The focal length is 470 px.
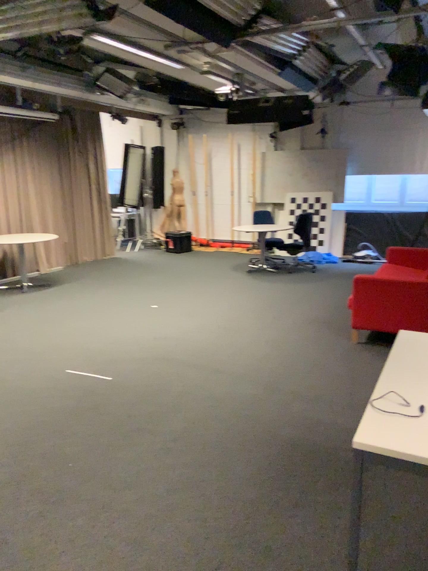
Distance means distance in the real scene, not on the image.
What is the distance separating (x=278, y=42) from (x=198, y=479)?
3.81m

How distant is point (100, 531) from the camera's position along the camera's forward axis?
2076 mm

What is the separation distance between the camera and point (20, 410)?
3156 millimetres

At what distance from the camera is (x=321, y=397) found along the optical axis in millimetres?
3305

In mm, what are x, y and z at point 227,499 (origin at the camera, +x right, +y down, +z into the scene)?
(69, 1056, 2266)

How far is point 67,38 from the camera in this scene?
11.8 ft

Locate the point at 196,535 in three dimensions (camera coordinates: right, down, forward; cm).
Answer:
(-7, 111, 204)

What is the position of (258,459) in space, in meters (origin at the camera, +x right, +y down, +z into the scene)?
(0.25, 0.99, 2.59)

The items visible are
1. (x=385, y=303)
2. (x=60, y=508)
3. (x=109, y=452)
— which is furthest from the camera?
(x=385, y=303)

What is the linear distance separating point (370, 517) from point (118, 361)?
244 centimetres

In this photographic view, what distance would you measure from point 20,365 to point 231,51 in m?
3.49

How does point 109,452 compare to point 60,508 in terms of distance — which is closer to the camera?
point 60,508

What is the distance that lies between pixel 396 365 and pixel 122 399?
1.99 m

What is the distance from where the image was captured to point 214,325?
4.95m

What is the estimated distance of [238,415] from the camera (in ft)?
10.1

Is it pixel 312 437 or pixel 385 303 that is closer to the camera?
pixel 312 437

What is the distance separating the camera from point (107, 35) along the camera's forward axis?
13.4 ft

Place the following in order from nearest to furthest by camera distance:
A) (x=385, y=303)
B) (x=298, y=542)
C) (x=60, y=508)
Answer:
1. (x=298, y=542)
2. (x=60, y=508)
3. (x=385, y=303)

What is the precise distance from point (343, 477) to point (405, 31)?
3686 millimetres

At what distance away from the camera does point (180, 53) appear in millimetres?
4820

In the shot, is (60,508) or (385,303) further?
(385,303)

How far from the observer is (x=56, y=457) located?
262cm

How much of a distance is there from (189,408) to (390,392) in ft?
5.65
